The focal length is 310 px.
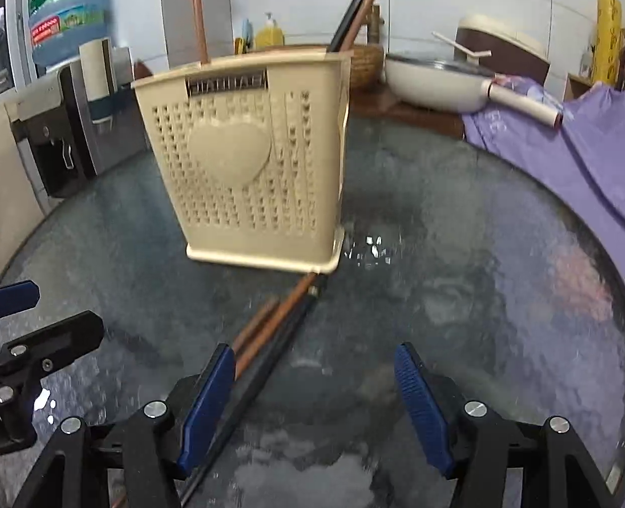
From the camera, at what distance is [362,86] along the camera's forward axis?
734mm

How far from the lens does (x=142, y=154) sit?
50.6 centimetres

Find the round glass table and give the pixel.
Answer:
(490, 269)

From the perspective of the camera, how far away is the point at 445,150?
45.3cm

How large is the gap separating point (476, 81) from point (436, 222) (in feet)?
1.62

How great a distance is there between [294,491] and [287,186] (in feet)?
0.58

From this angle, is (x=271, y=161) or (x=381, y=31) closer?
(x=271, y=161)

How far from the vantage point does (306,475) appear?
12.8 centimetres

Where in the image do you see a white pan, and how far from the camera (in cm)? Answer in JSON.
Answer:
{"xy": [434, 82], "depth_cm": 56.8}

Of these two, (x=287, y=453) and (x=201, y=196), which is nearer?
(x=287, y=453)

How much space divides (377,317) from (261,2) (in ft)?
3.98

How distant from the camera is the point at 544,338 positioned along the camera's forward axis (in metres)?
0.18

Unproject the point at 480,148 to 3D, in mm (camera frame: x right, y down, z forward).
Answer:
(296, -190, 469)

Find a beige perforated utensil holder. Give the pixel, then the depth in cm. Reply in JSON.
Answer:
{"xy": [248, 162], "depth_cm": 18.7}

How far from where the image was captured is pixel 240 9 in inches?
35.35

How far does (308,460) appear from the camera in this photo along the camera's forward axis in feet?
0.44

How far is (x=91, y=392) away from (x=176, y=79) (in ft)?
0.70

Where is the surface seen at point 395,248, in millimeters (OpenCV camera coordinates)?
(72, -5, 262)

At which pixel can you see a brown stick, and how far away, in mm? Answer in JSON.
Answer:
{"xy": [200, 21], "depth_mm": 186}

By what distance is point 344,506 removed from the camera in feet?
0.37
